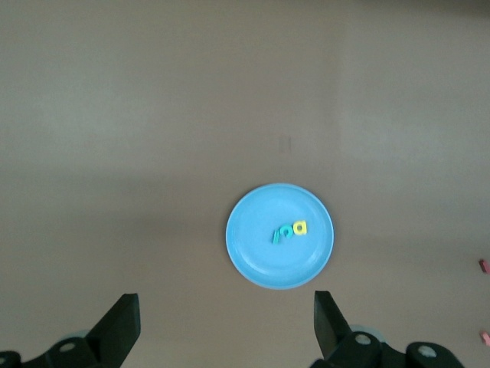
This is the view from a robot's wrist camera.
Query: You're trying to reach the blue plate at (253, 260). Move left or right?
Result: Right
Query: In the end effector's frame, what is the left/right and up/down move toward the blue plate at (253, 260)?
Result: 0.020 m right, 0.113 m down
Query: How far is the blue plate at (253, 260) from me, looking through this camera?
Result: 0.569 m
